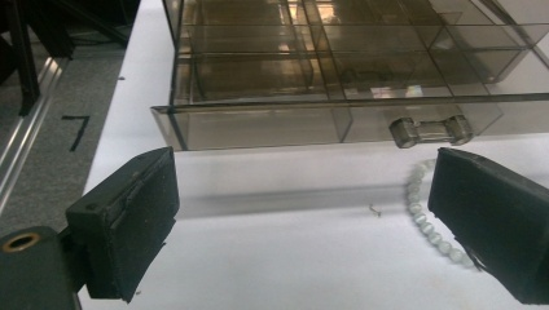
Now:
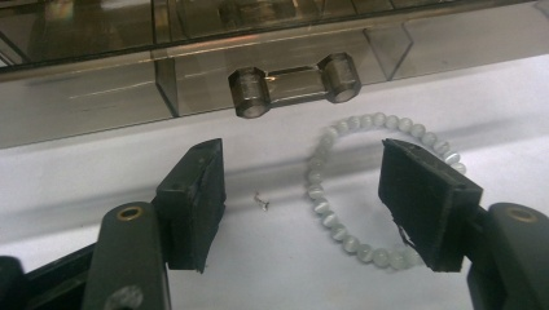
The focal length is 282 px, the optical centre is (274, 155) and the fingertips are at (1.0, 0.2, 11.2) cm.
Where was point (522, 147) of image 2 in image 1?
out of view
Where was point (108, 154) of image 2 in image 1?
[256, 164]
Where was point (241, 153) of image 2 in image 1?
[356, 175]
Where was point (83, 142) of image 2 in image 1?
[238, 154]
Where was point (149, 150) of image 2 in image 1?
[287, 165]
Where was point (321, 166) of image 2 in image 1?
[417, 190]
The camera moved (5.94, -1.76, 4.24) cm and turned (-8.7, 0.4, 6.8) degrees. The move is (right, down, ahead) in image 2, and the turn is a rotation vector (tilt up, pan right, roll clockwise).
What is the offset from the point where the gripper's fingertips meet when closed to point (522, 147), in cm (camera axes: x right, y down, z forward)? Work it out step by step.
Same point in image 1: out of view, so can't triangulate
Estimated depth ≈ 12.2 cm
Right of the camera = (x − centre x) × depth ÷ focal length = (522 − 274) × 12.2 ÷ 282 = 10.7 cm
Down from the camera = (y − centre y) × depth ÷ focal length = (147 − 155) × 12.2 ÷ 282 = -0.3 cm
From the fingertips = (right, down, depth) − fingertips = (10.7, -0.3, 12.2) − (1.0, 0.2, 11.2) = (9.7, -0.5, 1.0) cm
Between the fingers? no
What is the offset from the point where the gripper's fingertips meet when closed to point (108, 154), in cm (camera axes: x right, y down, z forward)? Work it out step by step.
Same point in image 1: (256, 164)
Lens distortion: small
With the camera's turn undone = (256, 164) rotated by (8.7, -0.4, -6.8) degrees = (253, 123)
Disparity in x = 253 − 108 = 145 px
Pixels from centre = 253 − 274 = -21 px
Depth = (focal length × move right − pixels from centre × move ahead) ÷ disparity = (282 × 5.94 − (-21) × 4.24) ÷ 145 = (1675.08 − (-89.04)) ÷ 145 = 1764.12 ÷ 145 = 12.2 cm
Right of the camera = (x − centre x) × depth ÷ focal length = (108 − 274) × 12.2 ÷ 282 = -7.2 cm
Down from the camera = (y − centre y) × depth ÷ focal length = (154 − 155) × 12.2 ÷ 282 = 0.0 cm
From the fingertips = (right, down, depth) − fingertips = (-7.2, 0.0, 12.2) − (1.0, 0.2, 11.2) = (-8.2, -0.2, 1.0) cm
Between the fingers? no
